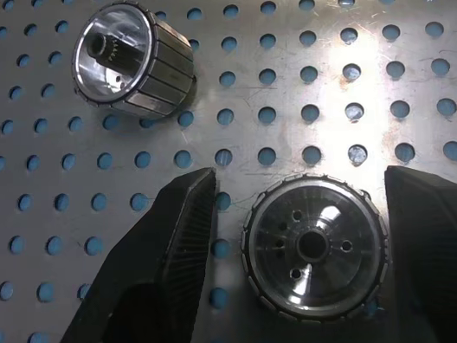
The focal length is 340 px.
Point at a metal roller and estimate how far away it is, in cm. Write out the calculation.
Location: (133, 67)
Edge pixels: (81, 33), (184, 98)
Size in the image = sqrt((184 - 81)^2 + (98 - 33)^2) = 122 px
Real size: about 4.1 cm
Depth = focal length * real size / size in the image = 340 * 4.1 / 122 = 11.4 cm
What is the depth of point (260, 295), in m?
0.089
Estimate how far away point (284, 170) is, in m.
0.115
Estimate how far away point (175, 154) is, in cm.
12.3
